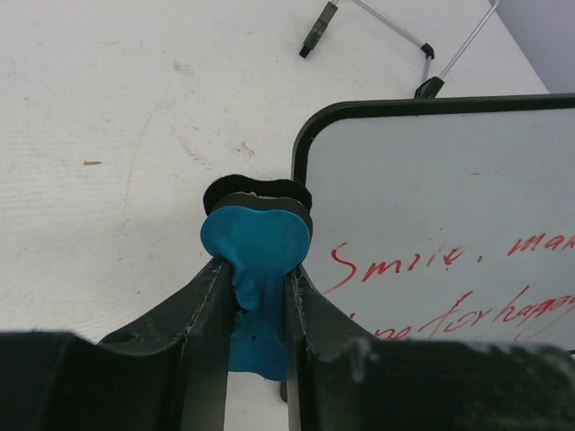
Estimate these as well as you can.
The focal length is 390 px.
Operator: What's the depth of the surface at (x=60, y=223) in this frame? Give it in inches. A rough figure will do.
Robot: approx. 10 inches
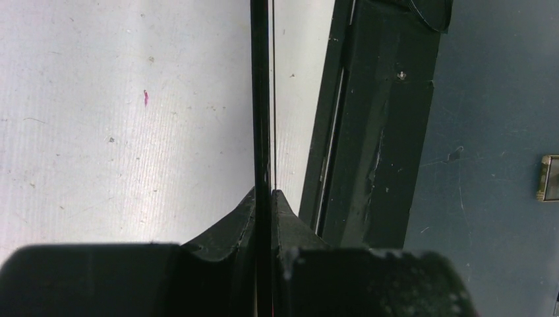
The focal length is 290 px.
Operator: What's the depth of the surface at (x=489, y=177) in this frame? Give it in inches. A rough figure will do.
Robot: approx. 18 inches
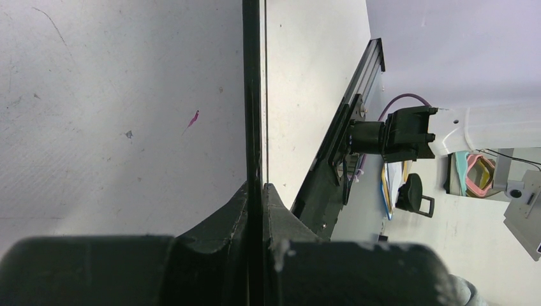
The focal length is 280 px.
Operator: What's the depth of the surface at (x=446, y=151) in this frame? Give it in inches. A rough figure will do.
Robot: approx. 16 inches
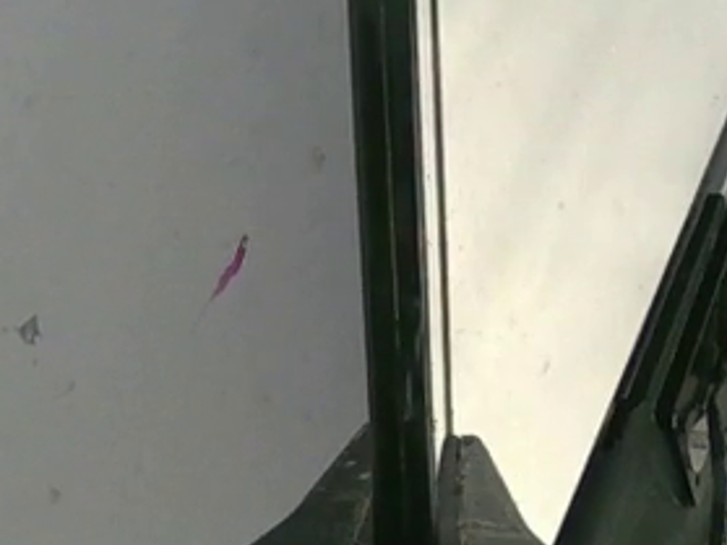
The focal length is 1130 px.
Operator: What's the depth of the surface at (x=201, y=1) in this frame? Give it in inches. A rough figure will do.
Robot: approx. 10 inches
